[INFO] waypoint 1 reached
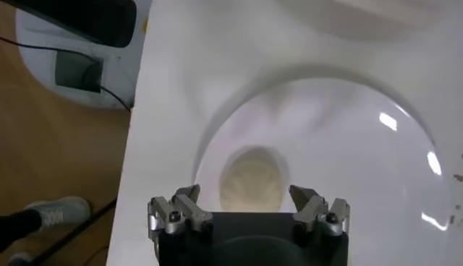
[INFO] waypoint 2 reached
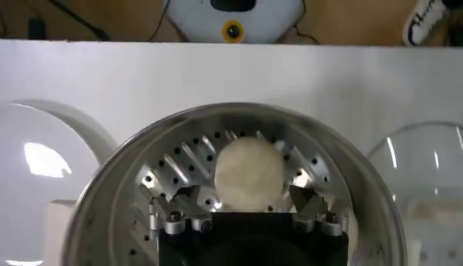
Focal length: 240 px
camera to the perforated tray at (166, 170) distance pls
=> The estimated depth of the perforated tray at (166, 170) from the camera is 26.1 cm.
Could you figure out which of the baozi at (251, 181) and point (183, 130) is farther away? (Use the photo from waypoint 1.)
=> For the baozi at (251, 181) versus point (183, 130), the deeper object is point (183, 130).
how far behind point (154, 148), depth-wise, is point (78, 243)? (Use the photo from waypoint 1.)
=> Relative to the camera, point (78, 243) is deeper than point (154, 148) by 80.5 cm.
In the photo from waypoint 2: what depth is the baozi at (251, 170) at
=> The estimated depth of the baozi at (251, 170) from the camera is 22.4 cm.
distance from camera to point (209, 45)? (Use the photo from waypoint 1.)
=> Looking through the camera, point (209, 45) is about 31.5 cm away.
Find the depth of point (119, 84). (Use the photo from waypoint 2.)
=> The z-distance from the camera to point (119, 84) is 39.8 cm.
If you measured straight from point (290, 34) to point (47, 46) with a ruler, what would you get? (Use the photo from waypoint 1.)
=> Going straight from point (290, 34) to point (47, 46) covers 89.2 cm.
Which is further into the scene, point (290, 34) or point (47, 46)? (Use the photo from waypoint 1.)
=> As for point (290, 34) and point (47, 46), the farther away is point (47, 46).
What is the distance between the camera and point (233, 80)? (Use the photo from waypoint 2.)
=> Seen from the camera, point (233, 80) lies at a depth of 40.6 cm.
